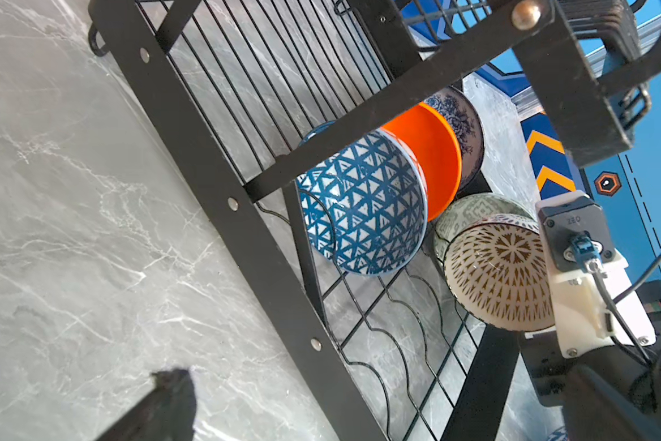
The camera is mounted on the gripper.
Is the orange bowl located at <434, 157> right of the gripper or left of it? Should be right.
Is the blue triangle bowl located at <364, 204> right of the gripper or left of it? Should be left.
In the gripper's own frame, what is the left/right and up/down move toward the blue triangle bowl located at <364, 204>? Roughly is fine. It's 1 centimetre left and 7 centimetres down in the gripper's frame.
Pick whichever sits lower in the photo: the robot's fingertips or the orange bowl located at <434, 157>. The robot's fingertips are lower in the photo.
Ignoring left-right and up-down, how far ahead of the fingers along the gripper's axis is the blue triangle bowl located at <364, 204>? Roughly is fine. 19 centimetres along the approach axis.
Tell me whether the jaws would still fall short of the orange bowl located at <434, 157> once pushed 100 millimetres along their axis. yes
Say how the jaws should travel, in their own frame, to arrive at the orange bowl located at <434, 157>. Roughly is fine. The TCP reaches the orange bowl located at <434, 157> after a tool-frame translation of 5 centimetres right, 5 centimetres down and 25 centimetres forward.
